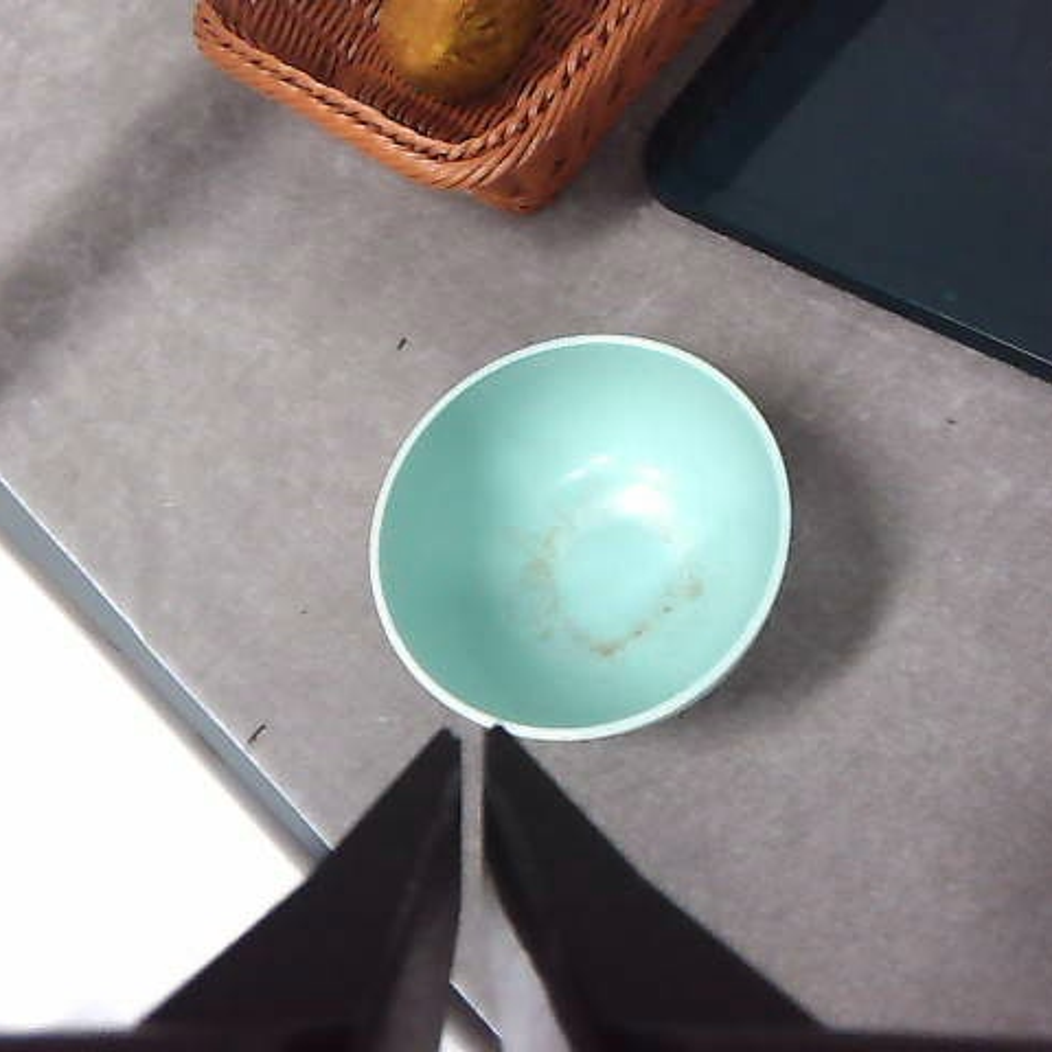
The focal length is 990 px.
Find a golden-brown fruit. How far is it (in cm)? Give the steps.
Location: (456, 33)
Opposite edges: (382, 51), (524, 51)
Size in pixels = 524 - 382 = 142 px
True size ≈ 5.7 cm
Depth = focal length * true size / size in pixels = 990 * 5.7 / 142 = 39.7 cm
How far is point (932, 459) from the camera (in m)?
0.30
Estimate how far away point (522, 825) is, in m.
0.09
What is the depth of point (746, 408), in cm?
28.1
